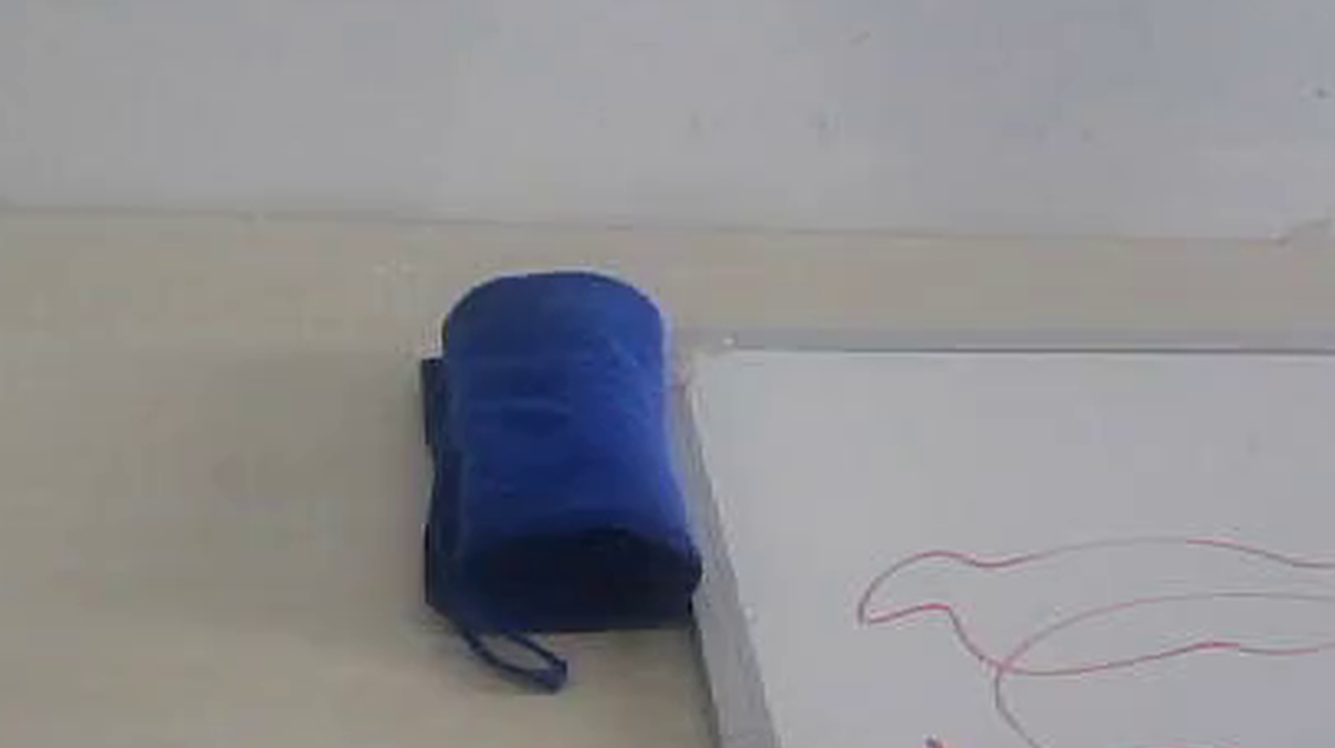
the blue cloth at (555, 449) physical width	71 mm
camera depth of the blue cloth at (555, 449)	448 mm
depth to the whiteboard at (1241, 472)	539 mm
